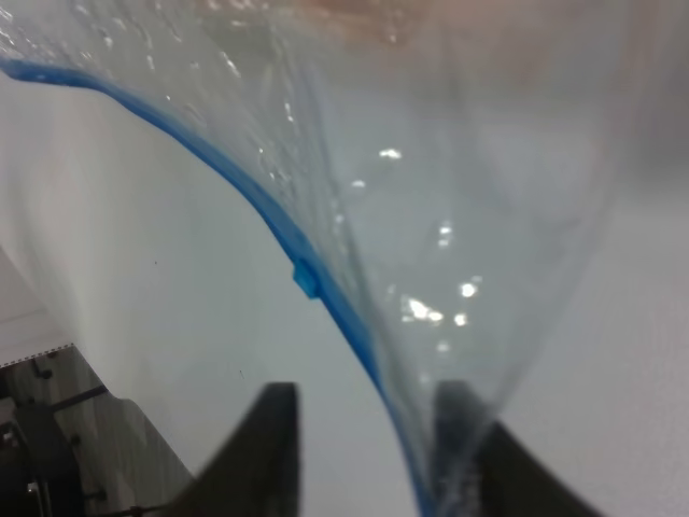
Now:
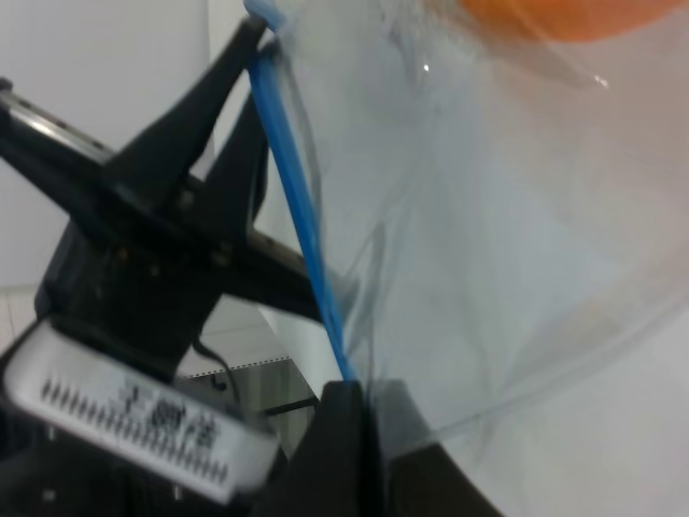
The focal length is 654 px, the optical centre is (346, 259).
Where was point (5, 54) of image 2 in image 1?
out of view
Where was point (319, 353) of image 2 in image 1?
[90, 331]
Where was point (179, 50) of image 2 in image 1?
out of view
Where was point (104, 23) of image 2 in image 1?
out of view
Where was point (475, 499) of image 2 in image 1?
on the gripper
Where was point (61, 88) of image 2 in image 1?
out of view
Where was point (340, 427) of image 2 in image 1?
on the gripper
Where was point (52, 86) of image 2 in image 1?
out of view
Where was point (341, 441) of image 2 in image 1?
on the gripper
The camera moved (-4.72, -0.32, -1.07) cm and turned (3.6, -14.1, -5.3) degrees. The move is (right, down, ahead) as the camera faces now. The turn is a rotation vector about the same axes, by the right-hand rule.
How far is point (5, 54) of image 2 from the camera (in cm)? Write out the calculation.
Match in image 1: out of view, so can't triangulate
Depth ≈ 70.5 cm
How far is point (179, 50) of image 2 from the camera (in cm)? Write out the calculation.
Match in image 1: out of view, so can't triangulate
Depth ≈ 77.1 cm
